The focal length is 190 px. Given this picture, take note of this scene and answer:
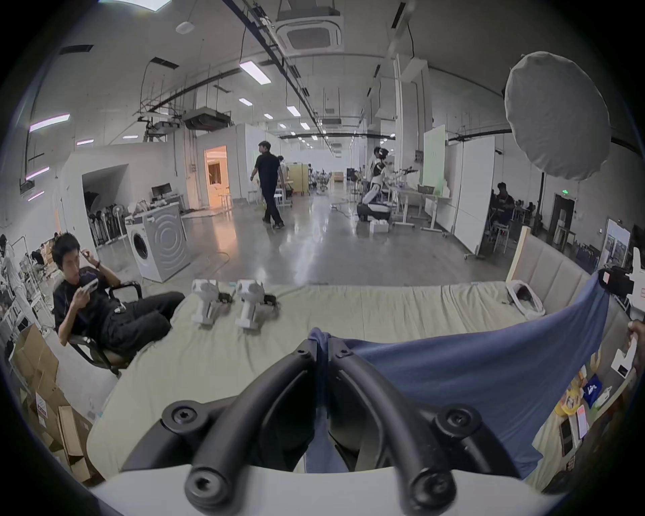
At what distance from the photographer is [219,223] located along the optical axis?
4.129m

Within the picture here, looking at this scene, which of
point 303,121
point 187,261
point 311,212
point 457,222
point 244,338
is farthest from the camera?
point 303,121

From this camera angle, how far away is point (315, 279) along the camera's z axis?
76.44 inches

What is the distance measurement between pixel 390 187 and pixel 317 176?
3.481 meters

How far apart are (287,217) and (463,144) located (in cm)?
389.7

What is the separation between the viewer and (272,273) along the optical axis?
2.055 metres

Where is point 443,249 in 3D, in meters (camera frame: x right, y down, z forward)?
(1.885, -0.144, 2.584)

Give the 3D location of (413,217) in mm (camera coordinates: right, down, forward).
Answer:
(2176, -1005, 4182)

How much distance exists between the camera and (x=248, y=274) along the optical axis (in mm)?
2029

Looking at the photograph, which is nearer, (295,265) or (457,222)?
(295,265)

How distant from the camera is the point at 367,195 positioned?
3740 millimetres

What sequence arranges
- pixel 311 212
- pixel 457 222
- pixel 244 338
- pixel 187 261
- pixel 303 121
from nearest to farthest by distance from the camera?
pixel 244 338
pixel 187 261
pixel 457 222
pixel 311 212
pixel 303 121

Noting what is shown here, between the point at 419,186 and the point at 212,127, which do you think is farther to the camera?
the point at 212,127

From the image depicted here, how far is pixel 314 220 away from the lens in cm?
401.7

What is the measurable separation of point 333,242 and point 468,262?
2039 mm

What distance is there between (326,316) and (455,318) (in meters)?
0.571

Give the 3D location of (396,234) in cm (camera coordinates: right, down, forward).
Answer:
(130.0, -42.7, 316.4)

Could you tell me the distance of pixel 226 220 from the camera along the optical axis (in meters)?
4.296

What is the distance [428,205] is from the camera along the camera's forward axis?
14.152ft

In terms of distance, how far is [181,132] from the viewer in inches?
172.41

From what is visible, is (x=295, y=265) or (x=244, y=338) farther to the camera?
(x=295, y=265)

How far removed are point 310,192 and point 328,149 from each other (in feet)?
5.588

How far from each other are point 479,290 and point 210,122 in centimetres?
739.7
